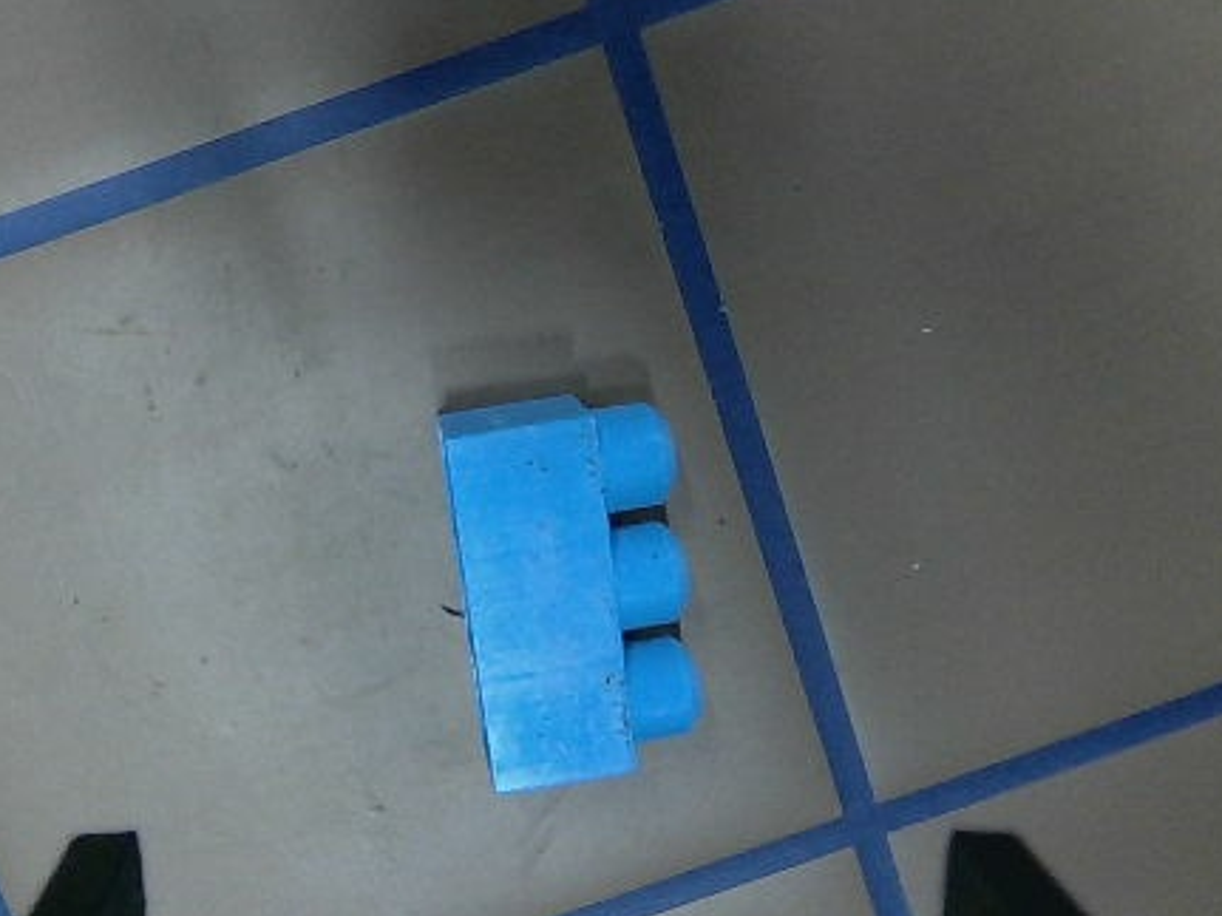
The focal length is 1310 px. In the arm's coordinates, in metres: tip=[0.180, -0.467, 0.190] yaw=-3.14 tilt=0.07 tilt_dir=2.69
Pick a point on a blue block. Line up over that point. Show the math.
Blue block: pixel (559, 582)
Going straight down, the gripper lands at: (463, 526)
Offset right in the picture ≈ 0.023 m
Offset up in the picture ≈ -0.016 m
Picture right, in the arm's axes = (cos(yaw), sin(yaw)) = (cos(-3.14), sin(-3.14)) = (-1.000, -0.002)
Picture up, in the arm's axes = (-sin(yaw), cos(yaw)) = (0.002, -1.000)
Move = offset right · picture right + offset up · picture up = 0.023 · (-1.000, -0.002) + (-0.016) · (0.002, -1.000) = (-0.023, 0.016) m
New position = tip + move = (0.180, -0.467) + (-0.023, 0.016) = (0.157, -0.451) m
Distance to move = √((-0.023)² + 0.016²) = 0.028 m
Already lined up (within 0.02 m)? 0.028 ≥ 0.02, so no
